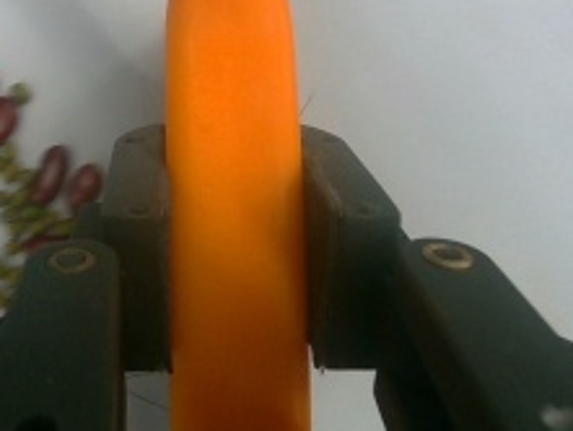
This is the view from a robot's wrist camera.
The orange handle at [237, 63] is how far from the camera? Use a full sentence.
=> Seen from the camera, the orange handle at [237, 63] lies at a depth of 0.078 m.
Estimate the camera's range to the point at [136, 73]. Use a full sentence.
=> The distance from the camera to the point at [136, 73] comes out to 0.146 m.
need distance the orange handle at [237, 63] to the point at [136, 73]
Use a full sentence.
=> In the real scene, the orange handle at [237, 63] and the point at [136, 73] are separated by 0.078 m, point to point.
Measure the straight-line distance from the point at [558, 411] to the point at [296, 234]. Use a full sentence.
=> The real-world distance between the point at [558, 411] and the point at [296, 234] is approximately 0.039 m.
